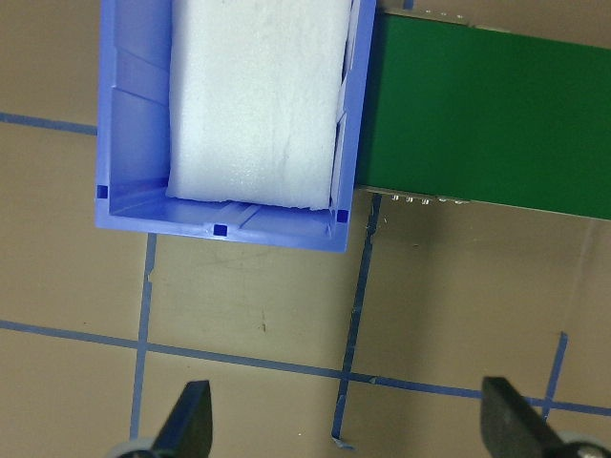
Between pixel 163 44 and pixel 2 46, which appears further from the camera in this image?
pixel 2 46

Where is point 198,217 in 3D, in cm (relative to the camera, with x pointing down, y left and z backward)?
(-1.2, 9.5, -38.4)

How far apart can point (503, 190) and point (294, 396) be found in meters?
0.32

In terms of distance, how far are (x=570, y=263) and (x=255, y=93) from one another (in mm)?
386

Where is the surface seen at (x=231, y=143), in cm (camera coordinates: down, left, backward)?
(-8.7, 7.6, -44.0)

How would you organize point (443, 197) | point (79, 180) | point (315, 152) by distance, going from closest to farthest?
point (443, 197)
point (315, 152)
point (79, 180)

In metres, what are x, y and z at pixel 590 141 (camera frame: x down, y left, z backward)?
(-0.080, -0.253, -0.396)

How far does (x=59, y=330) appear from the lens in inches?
20.18

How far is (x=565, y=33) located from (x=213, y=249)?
43.2 centimetres

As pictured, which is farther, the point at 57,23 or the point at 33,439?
the point at 33,439

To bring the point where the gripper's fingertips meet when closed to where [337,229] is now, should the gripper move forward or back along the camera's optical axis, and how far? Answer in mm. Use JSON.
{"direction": "forward", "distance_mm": 191}

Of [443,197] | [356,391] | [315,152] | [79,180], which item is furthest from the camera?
[356,391]

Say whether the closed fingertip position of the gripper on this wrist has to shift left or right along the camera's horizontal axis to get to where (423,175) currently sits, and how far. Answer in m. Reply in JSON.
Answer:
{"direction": "right", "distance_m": 0.093}

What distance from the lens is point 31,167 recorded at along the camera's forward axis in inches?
18.98

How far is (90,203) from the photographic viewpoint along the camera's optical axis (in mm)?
487

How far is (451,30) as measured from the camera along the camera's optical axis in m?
0.38

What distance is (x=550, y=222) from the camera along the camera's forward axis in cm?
48.2

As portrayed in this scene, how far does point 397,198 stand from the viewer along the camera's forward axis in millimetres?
480

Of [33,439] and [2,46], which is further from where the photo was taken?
[33,439]

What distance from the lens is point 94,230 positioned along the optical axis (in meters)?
0.49

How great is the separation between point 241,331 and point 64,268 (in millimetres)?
212

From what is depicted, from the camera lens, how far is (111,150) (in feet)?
1.13

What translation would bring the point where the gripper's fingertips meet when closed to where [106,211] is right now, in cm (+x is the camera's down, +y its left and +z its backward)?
(-7.3, 17.1, -18.8)

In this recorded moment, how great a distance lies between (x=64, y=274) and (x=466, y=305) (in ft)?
1.50

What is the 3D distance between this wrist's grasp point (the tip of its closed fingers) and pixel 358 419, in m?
0.40

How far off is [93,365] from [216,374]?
145 mm

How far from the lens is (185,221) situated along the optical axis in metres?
0.36
